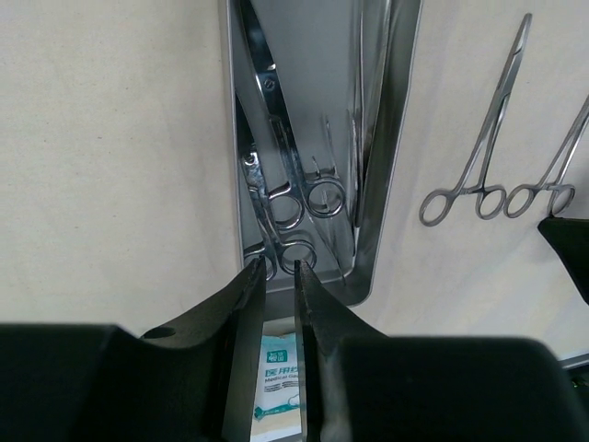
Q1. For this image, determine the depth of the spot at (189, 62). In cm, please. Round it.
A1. 17 centimetres

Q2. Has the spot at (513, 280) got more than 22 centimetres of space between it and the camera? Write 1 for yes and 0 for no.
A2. 1

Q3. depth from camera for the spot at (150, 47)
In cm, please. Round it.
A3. 16 centimetres

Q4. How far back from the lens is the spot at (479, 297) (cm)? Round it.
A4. 34 centimetres

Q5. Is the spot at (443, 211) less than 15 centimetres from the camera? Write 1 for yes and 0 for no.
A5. 0

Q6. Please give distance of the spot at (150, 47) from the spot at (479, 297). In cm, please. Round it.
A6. 33 centimetres

